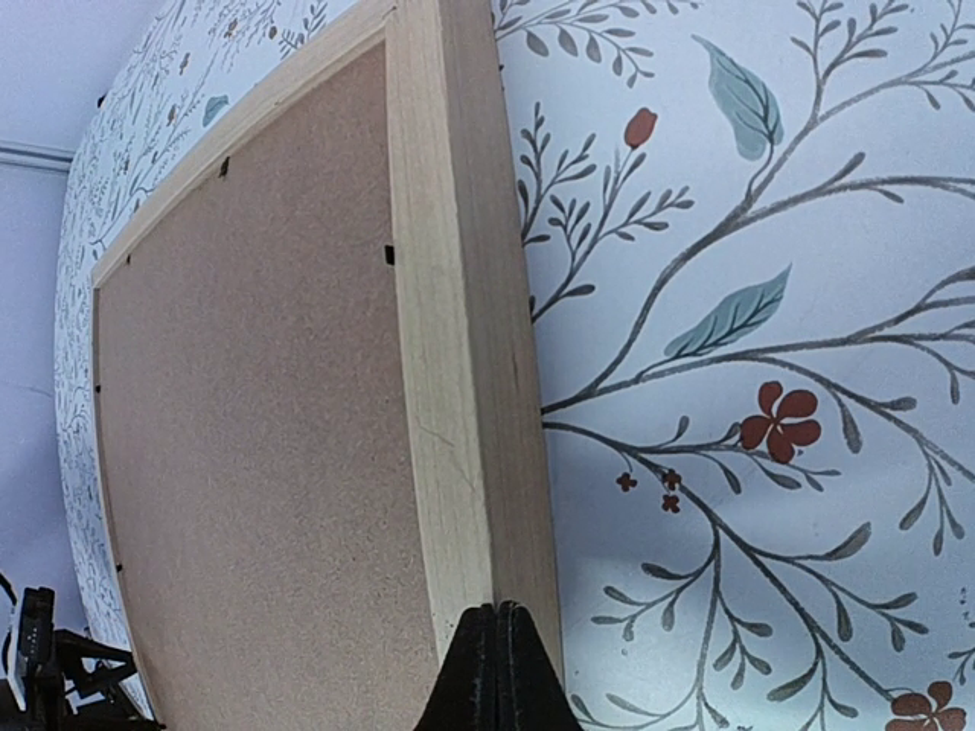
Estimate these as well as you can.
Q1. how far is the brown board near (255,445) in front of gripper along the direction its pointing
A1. About 0.074 m, forward only.

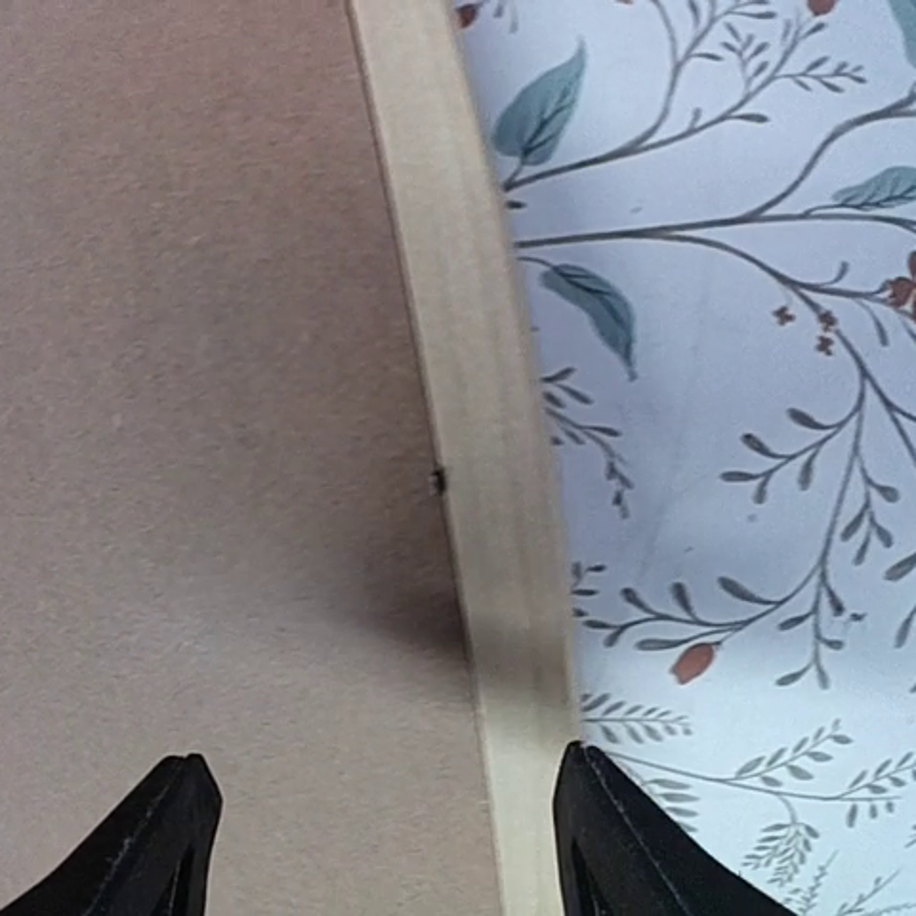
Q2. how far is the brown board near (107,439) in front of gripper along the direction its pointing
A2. About 0.077 m, forward only.

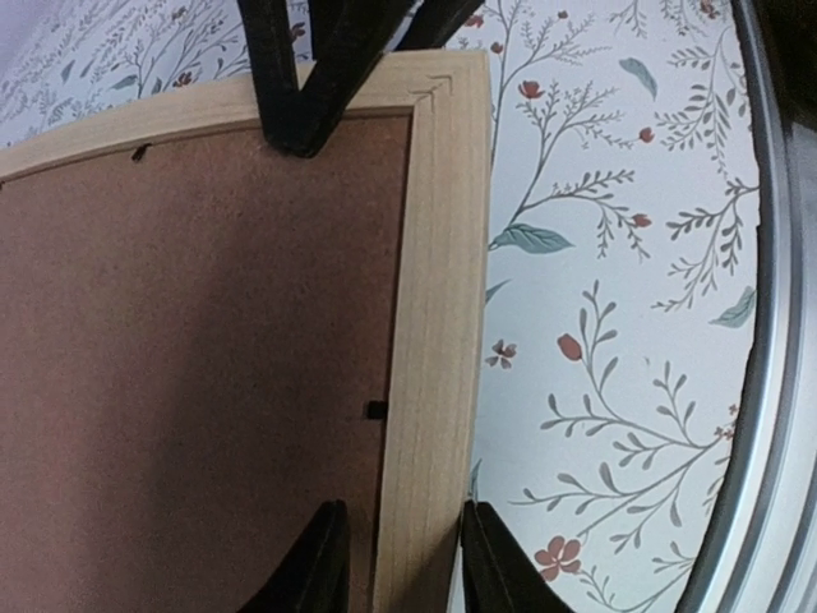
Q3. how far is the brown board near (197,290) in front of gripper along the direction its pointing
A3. About 0.038 m, forward only.

